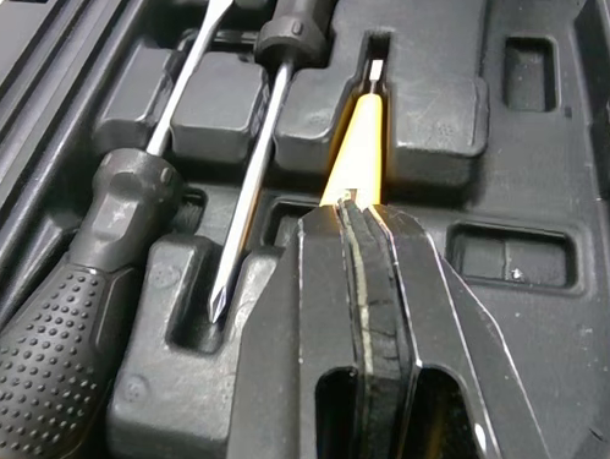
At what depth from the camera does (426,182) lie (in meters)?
0.11

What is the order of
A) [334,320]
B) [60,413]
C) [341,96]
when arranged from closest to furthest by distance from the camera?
1. [334,320]
2. [60,413]
3. [341,96]

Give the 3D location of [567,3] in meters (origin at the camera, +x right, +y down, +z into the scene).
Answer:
(0.079, -0.068, 0.142)

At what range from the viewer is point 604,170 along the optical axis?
0.344 ft

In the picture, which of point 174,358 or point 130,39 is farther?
point 130,39

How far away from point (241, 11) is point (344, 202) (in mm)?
86

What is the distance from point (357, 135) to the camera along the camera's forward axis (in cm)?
11.4

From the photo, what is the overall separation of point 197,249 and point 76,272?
0.080 ft

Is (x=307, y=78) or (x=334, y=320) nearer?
(x=334, y=320)

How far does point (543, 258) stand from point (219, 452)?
0.08 meters

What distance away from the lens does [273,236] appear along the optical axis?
4.64 inches

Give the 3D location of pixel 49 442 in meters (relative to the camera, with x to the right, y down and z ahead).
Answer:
(-0.044, 0.036, 0.082)

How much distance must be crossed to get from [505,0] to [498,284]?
0.10 m

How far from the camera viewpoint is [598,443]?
3.16 inches

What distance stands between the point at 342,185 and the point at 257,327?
54 millimetres

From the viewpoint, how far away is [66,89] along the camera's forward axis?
120mm

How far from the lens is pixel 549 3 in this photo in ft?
0.47

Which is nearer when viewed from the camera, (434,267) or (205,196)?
(434,267)

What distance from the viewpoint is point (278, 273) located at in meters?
0.07

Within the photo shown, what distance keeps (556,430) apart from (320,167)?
0.243 ft

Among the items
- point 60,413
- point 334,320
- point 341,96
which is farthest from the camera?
point 341,96

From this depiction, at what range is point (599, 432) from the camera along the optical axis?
81 mm

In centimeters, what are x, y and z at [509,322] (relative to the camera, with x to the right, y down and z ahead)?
(4.0, 1.8, 9.2)
